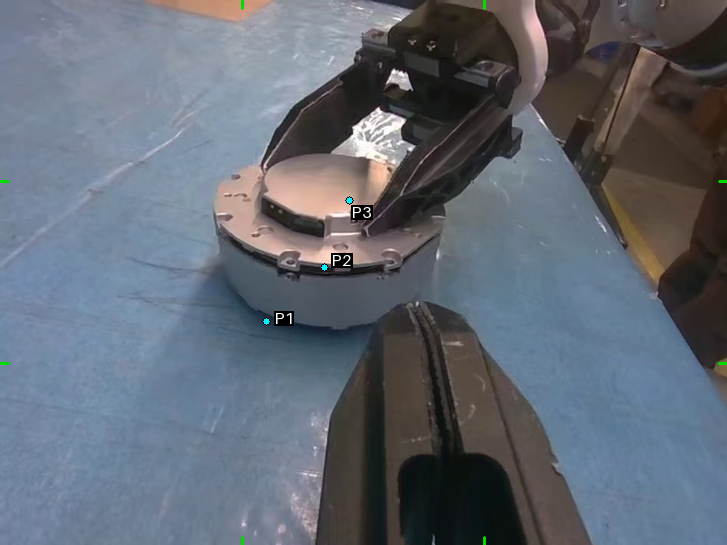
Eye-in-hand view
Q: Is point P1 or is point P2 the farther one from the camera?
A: point P1
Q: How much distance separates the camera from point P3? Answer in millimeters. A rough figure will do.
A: 172
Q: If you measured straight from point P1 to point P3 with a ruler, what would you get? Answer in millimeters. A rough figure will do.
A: 58
